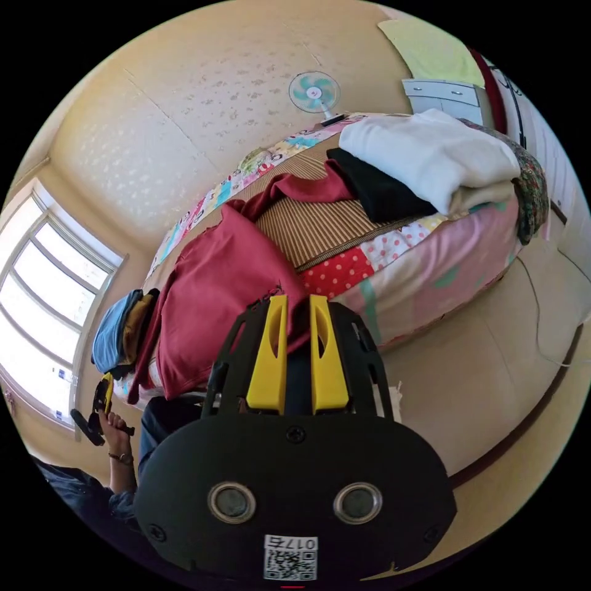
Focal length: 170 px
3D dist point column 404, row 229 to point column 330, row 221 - 180 mm
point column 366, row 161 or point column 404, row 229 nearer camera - point column 404, row 229
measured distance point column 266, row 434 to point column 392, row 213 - 417 mm
